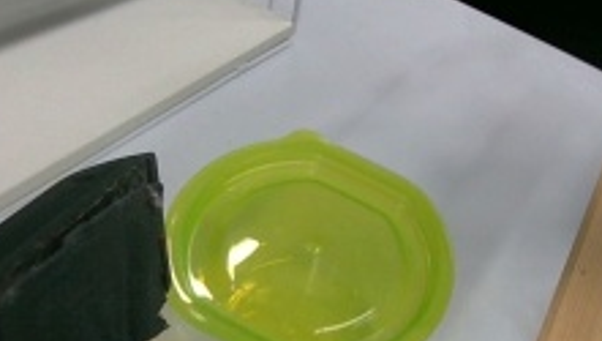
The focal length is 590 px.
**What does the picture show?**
A translucent yellow-green round plastic item sits on a pale surface, with a dark, worn object at the left, a white structure at the upper left and a wood-coloured edge at the right.

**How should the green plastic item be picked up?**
Grip it gently by its rim, since thin plastic can bend or slip.

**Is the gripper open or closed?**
It's unclear, because only one dark piece that may be a gripper finger is in view.

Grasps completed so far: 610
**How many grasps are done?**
610 grasps

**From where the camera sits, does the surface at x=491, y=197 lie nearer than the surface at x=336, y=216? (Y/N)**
N.

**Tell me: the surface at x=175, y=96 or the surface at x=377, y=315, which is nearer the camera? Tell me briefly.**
The surface at x=377, y=315 is closer to the camera.

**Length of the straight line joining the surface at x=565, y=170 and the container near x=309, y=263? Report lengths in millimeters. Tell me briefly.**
Roughly 228 mm.

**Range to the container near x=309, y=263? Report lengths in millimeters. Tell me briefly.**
The container near x=309, y=263 sits about 223 mm away.

